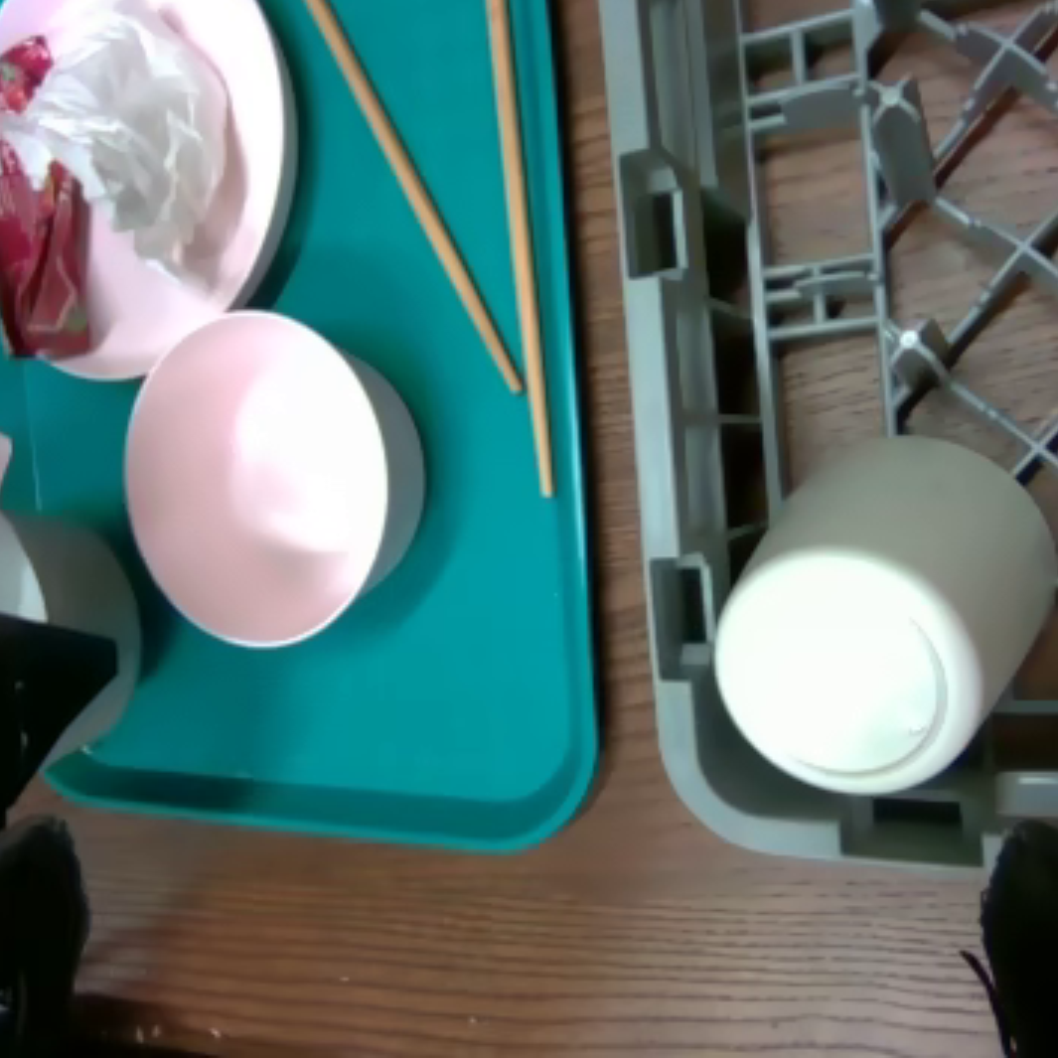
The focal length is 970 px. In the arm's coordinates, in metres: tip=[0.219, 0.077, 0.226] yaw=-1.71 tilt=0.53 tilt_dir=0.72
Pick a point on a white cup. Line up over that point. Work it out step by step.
White cup: at (892, 594)
Where the gripper would land: (766, 637)
Error right in the picture ≈ 0.025 m
Error up in the picture ≈ 0.012 m
Picture right, in the arm's axes = (cos(yaw), sin(yaw)) = (cos(-1.71), sin(-1.71)) = (-0.139, -0.990)
Picture up, in the arm's axes = (-sin(yaw), cos(yaw)) = (0.990, -0.139)
Move = error right × picture right + error up × picture up = 0.025 × (-0.139, -0.990) + 0.012 × (0.990, -0.139) = (0.008, -0.026) m
New position = tip + move = (0.219, 0.077) + (0.008, -0.026) = (0.227, 0.051) m
Distance to move = √(0.008² + (-0.026)²) = 0.027 m
Lined up to begin with (within 0.02 m)? 0.027 ≥ 0.02, so no
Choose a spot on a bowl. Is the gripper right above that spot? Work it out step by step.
Bowl: at (278, 466)
Where the gripper would land: (766, 637)
Error right in the picture ≈ -0.214 m
Error up in the picture ≈ 0.029 m
Picture right, in the arm's axes = (cos(yaw), sin(yaw)) = (cos(-1.71), sin(-1.71)) = (-0.139, -0.990)
Picture up, in the arm's axes = (-sin(yaw), cos(yaw)) = (0.990, -0.139)
Move = error right × picture right + error up × picture up = -0.214 × (-0.139, -0.990) + 0.029 × (0.990, -0.139) = (0.058, 0.208) m
New position = tip + move = (0.219, 0.077) + (0.058, 0.208) = (0.277, 0.285) m
Distance to move = √(0.058² + 0.208²) = 0.216 m
Lined up (within 0.02 m)? 0.216 ≥ 0.02, so no
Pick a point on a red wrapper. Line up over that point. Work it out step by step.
Red wrapper: at (34, 222)
Where the gripper would land: (766, 637)
Error right in the picture ≈ -0.331 m
Error up in the picture ≈ 0.131 m
Picture right, in the arm's axes = (cos(yaw), sin(yaw)) = (cos(-1.71), sin(-1.71)) = (-0.139, -0.990)
Picture up, in the arm's axes = (-sin(yaw), cos(yaw)) = (0.990, -0.139)
Move = error right × picture right + error up × picture up = -0.331 × (-0.139, -0.990) + 0.131 × (0.990, -0.139) = (0.176, 0.309) m
New position = tip + move = (0.219, 0.077) + (0.176, 0.309) = (0.395, 0.386) m
Distance to move = √(0.176² + 0.309²) = 0.356 m
Lined up to begin with (within 0.02 m)? 0.356 ≥ 0.02, so no
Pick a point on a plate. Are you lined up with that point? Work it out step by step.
Plate: at (144, 308)
Where the gripper would land: (766, 637)
Error right in the picture ≈ -0.289 m
Error up in the picture ≈ 0.095 m
Picture right, in the arm's axes = (cos(yaw), sin(yaw)) = (cos(-1.71), sin(-1.71)) = (-0.139, -0.990)
Picture up, in the arm's axes = (-sin(yaw), cos(yaw)) = (0.990, -0.139)
Move = error right × picture right + error up × picture up = -0.289 × (-0.139, -0.990) + 0.095 × (0.990, -0.139) = (0.134, 0.273) m
New position = tip + move = (0.219, 0.077) + (0.134, 0.273) = (0.353, 0.350) m
Distance to move = √(0.134² + 0.273²) = 0.304 m
Lined up (within 0.02 m)? 0.304 ≥ 0.02, so no
